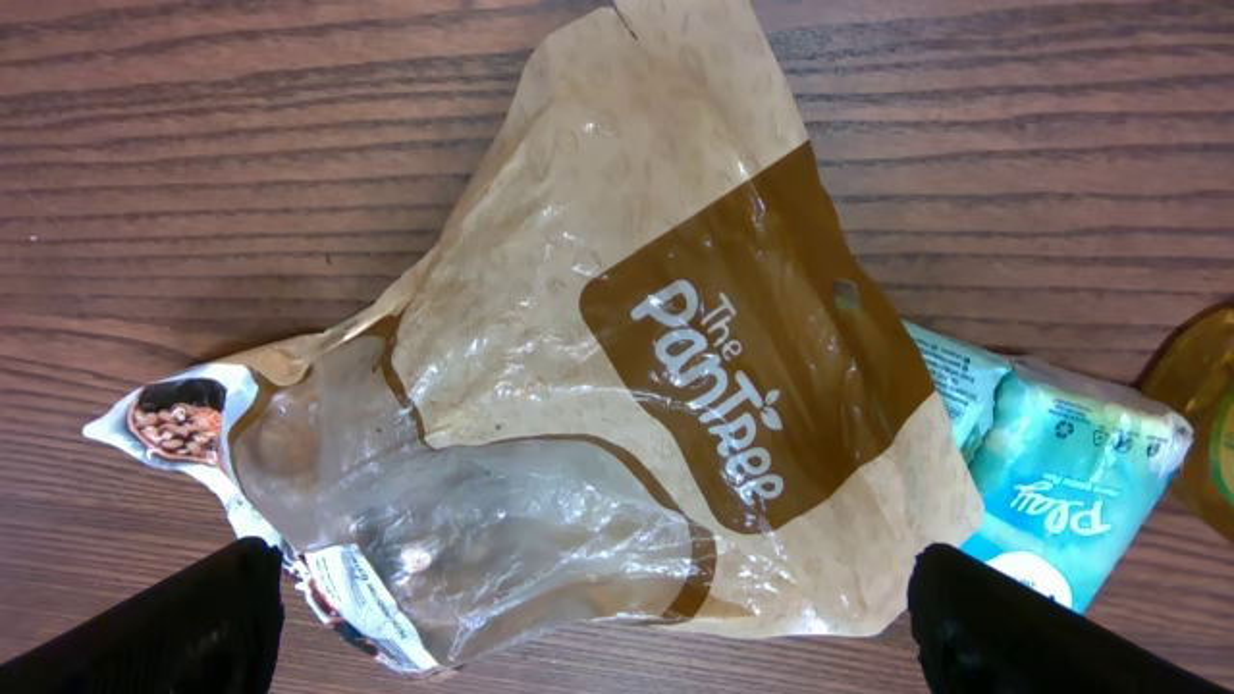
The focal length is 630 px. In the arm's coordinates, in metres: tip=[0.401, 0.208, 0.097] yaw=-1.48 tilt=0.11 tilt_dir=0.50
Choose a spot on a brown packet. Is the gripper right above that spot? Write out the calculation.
Brown packet: pixel (614, 430)
Going straight down, the gripper lands at: (621, 434)
Error right in the picture ≈ -0.001 m
Error up in the picture ≈ 0.000 m
Picture right, in the arm's axes = (cos(yaw), sin(yaw)) = (cos(-1.48), sin(-1.48)) = (0.091, -0.996)
Picture up, in the arm's axes = (-sin(yaw), cos(yaw)) = (0.996, 0.091)
Move = error right × picture right + error up × picture up = -0.001 × (0.091, -0.996) + 0.000 × (0.996, 0.091) = (0.000, 0.001) m
Target = tip + move = (0.401, 0.208) + (0.000, 0.001) = (0.401, 0.209) m
Length of the move = √(0.000² + 0.001²) = 0.001 m
Lined up (within 0.02 m)? 0.001 < 0.02, so yes
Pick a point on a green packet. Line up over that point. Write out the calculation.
Green packet: pixel (1073, 446)
Going straight down, the gripper lands at: (621, 434)
Error right in the picture ≈ 0.116 m
Error up in the picture ≈ -0.013 m
Picture right, in the arm's axes = (cos(yaw), sin(yaw)) = (cos(-1.48), sin(-1.48)) = (0.091, -0.996)
Picture up, in the arm's axes = (-sin(yaw), cos(yaw)) = (0.996, 0.091)
Move = error right × picture right + error up × picture up = 0.116 × (0.091, -0.996) + (-0.013) × (0.996, 0.091) = (-0.002, -0.117) m
Target = tip + move = (0.401, 0.208) + (-0.002, -0.117) = (0.399, 0.091) m
Length of the move = √((-0.002)² + (-0.117)²) = 0.117 m
Lined up before moving (within 0.02 m)? 0.117 ≥ 0.02, so no
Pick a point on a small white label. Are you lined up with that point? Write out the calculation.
Small white label: pixel (349, 585)
Going straight down, the gripper lands at: (621, 434)
Error right in the picture ≈ -0.081 m
Error up in the picture ≈ -0.066 m
Picture right, in the arm's axes = (cos(yaw), sin(yaw)) = (cos(-1.48), sin(-1.48)) = (0.091, -0.996)
Picture up, in the arm's axes = (-sin(yaw), cos(yaw)) = (0.996, 0.091)
Move = error right × picture right + error up × picture up = -0.081 × (0.091, -0.996) + (-0.066) × (0.996, 0.091) = (-0.073, 0.075) m
Target = tip + move = (0.401, 0.208) + (-0.073, 0.075) = (0.328, 0.283) m
Length of the move = √((-0.073)² + 0.075²) = 0.105 m
Lined up (within 0.02 m)? 0.105 ≥ 0.02, so no
